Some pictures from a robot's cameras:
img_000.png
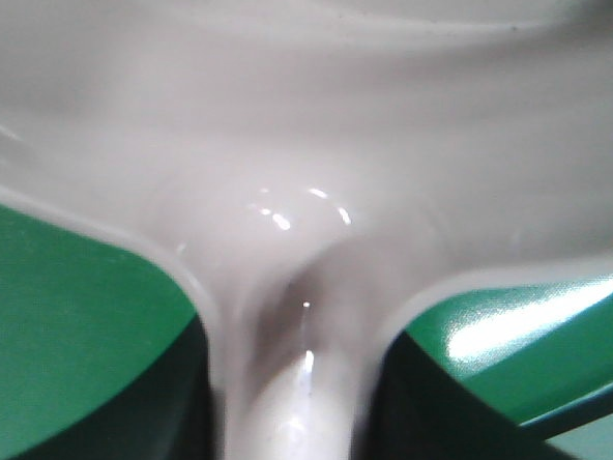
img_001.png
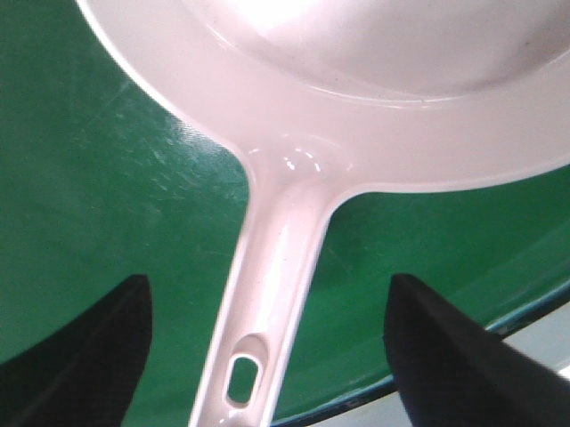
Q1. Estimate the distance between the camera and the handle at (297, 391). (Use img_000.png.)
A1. The camera is 3.8 inches from the handle at (297, 391).

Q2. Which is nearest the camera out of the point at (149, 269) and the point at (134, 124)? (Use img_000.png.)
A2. Going with the point at (134, 124).

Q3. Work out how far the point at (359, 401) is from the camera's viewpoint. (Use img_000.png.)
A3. Roughly 3.8 inches from the viewpoint.

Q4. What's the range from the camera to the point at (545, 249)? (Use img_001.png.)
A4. The depth is 8.4 inches.

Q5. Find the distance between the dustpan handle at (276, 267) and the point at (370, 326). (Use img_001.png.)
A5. It's about 5.0 inches.

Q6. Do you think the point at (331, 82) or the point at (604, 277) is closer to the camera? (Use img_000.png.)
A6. The point at (331, 82) is closer.

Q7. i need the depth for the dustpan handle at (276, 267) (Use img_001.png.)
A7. 6.0 inches, roughly.

